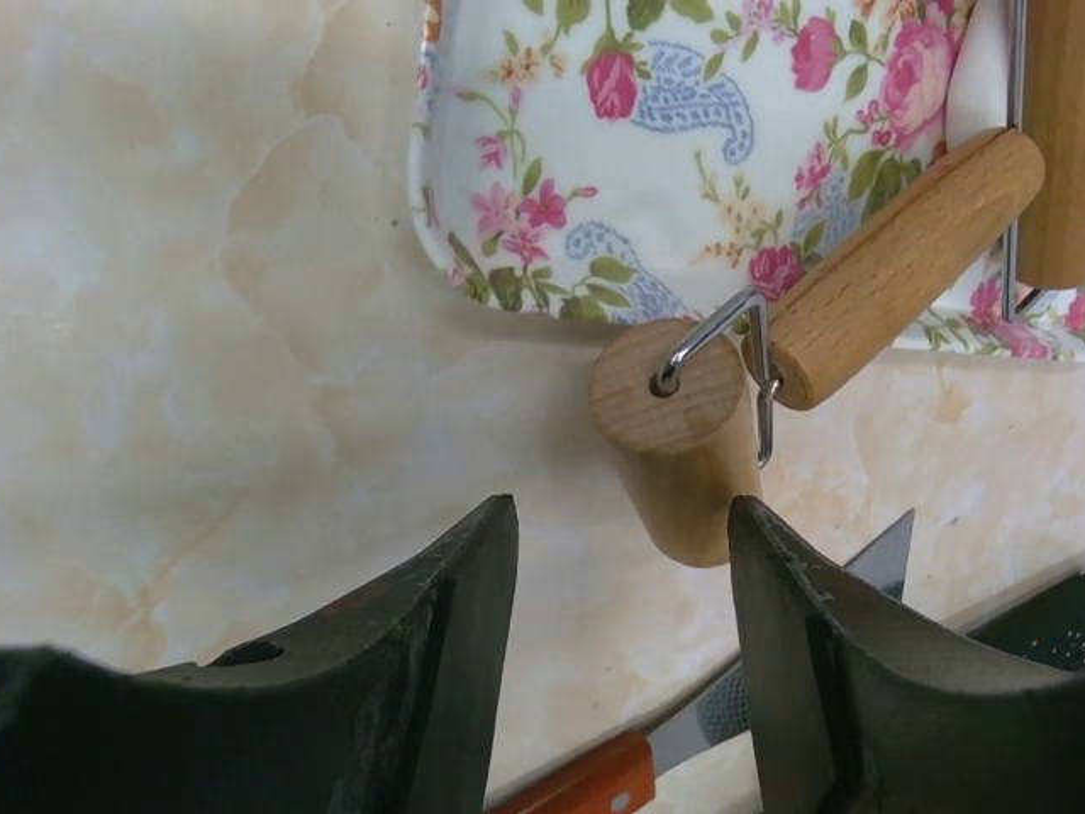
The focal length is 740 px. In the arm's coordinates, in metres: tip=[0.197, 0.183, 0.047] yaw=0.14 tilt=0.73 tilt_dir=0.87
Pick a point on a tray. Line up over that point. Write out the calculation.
Tray: at (609, 111)
Where the gripper would land: (542, 446)
Error right in the picture ≈ 0.017 m
Error up in the picture ≈ 0.075 m
Picture right, in the arm's axes = (cos(yaw), sin(yaw)) = (cos(0.14), sin(0.14)) = (0.990, 0.140)
Picture up, in the arm's axes = (-sin(yaw), cos(yaw)) = (-0.140, 0.990)
Move = error right × picture right + error up × picture up = 0.017 × (0.990, 0.140) + 0.075 × (-0.140, 0.990) = (0.006, 0.077) m
Target = tip + move = (0.197, 0.183) + (0.006, 0.077) = (0.203, 0.260) m
Length of the move = √(0.006² + 0.077²) = 0.077 m
Lined up before the move (within 0.02 m)? 0.077 ≥ 0.02, so no
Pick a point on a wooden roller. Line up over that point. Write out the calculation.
Wooden roller: at (1084, 202)
Where the gripper would land: (542, 446)
Error right in the picture ≈ 0.148 m
Error up in the picture ≈ 0.053 m
Picture right, in the arm's axes = (cos(yaw), sin(yaw)) = (cos(0.14), sin(0.14)) = (0.990, 0.140)
Picture up, in the arm's axes = (-sin(yaw), cos(yaw)) = (-0.140, 0.990)
Move = error right × picture right + error up × picture up = 0.148 × (0.990, 0.140) + 0.053 × (-0.140, 0.990) = (0.139, 0.073) m
Target = tip + move = (0.197, 0.183) + (0.139, 0.073) = (0.336, 0.256) m
Length of the move = √(0.139² + 0.073²) = 0.157 m
Lined up before the move (within 0.02 m)? 0.157 ≥ 0.02, so no
